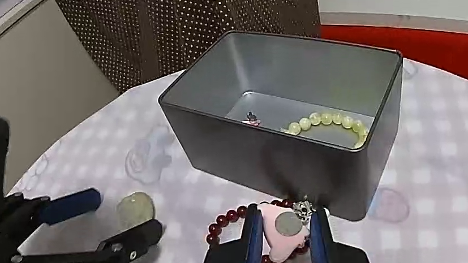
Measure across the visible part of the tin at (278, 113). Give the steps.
Actual size ~ 11.4 cm
Edges: (254, 189), (303, 37)
Apparent size = sqrt((303 - 254)**2 + (189 - 37)**2) = 160 px
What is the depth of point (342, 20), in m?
1.058
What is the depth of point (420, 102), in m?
0.277
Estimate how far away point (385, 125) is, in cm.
20.5
